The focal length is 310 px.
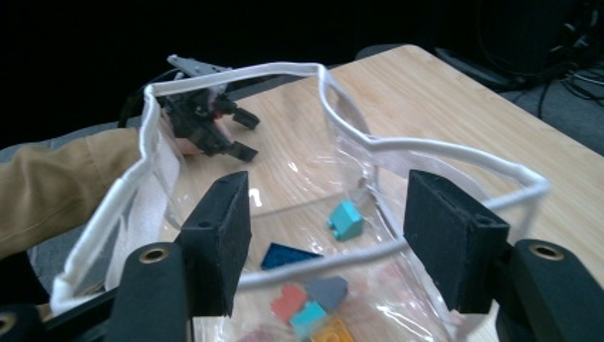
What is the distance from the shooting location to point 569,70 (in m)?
1.518

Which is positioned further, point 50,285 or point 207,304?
point 50,285

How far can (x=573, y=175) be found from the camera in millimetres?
397

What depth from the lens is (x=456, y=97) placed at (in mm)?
523

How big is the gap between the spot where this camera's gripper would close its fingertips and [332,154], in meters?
0.350

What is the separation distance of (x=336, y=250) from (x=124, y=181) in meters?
0.246

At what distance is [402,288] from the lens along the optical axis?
32.1 cm

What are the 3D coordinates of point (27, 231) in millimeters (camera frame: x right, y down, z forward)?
(-333, 74, 374)

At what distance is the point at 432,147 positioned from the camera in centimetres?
18.2

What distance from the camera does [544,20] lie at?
4.228ft

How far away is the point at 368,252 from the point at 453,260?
0.057 meters

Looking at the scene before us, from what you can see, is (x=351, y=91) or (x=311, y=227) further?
(x=351, y=91)

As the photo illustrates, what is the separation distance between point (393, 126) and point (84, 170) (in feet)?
1.437

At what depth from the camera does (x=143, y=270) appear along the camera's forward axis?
0.203 ft

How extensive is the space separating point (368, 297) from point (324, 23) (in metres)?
1.373

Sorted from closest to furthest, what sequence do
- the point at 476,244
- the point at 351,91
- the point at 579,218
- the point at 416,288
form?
1. the point at 476,244
2. the point at 416,288
3. the point at 579,218
4. the point at 351,91

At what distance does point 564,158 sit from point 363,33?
1.315 m

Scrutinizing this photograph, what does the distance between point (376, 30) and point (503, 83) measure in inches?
27.02

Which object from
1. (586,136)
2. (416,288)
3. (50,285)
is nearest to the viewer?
(416,288)

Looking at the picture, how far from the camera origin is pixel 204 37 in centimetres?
126.8

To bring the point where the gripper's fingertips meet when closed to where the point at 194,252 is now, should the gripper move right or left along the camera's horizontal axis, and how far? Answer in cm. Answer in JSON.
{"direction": "left", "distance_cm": 3.3}

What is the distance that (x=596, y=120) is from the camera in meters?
1.339

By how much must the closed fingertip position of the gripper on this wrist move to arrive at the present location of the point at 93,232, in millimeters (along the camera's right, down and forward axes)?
(-110, 24, 37)

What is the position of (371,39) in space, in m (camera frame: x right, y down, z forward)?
(0.357, -0.677, 1.584)

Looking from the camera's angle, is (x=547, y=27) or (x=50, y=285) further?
(x=547, y=27)

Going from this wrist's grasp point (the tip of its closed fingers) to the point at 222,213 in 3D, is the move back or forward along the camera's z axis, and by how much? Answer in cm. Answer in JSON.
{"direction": "back", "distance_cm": 3.6}

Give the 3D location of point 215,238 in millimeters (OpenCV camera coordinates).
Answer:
(-19, 15, 70)
